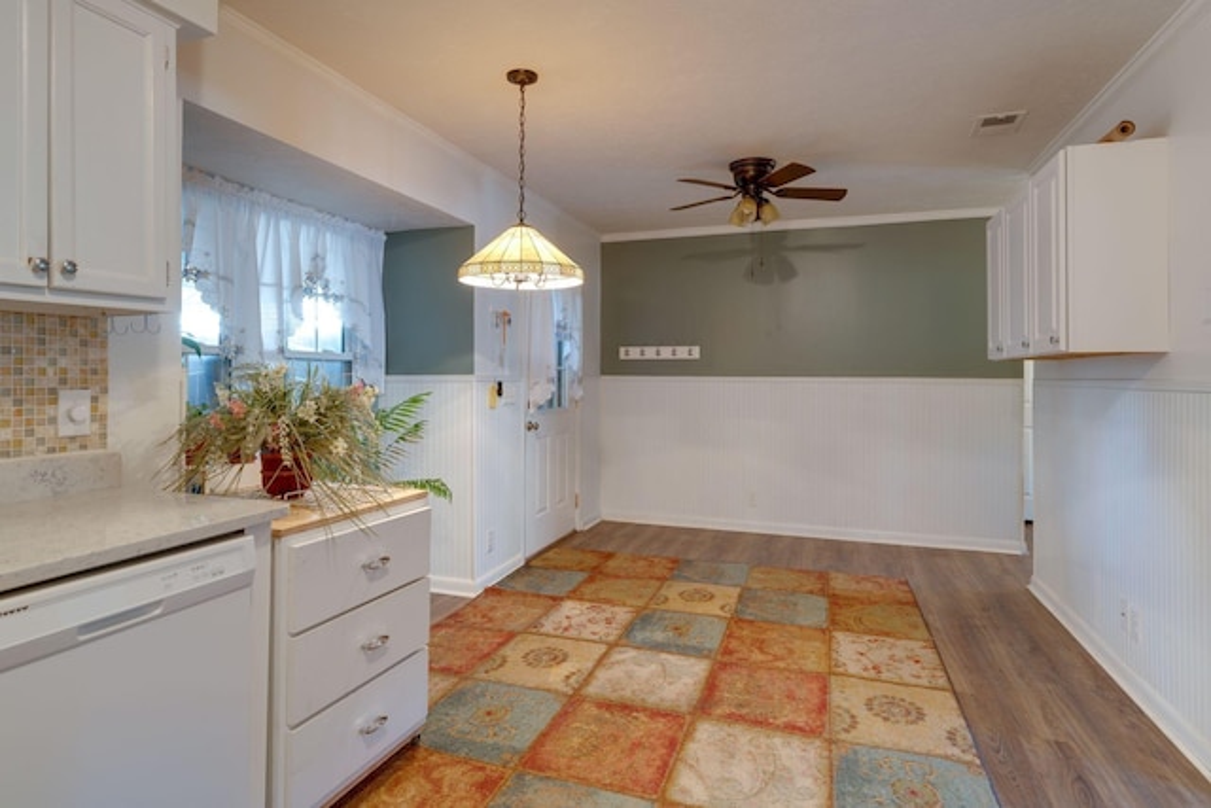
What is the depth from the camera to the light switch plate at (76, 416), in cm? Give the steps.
Opposite edges: (74, 389), (74, 437)
Physical size across the view: about 13.4 cm
Size in pixels = 437 - 389 = 48 px
Focal length: about 640 px
Depth = focal length * physical size / size in pixels = 640 * 13.4 / 48 = 178.7 cm
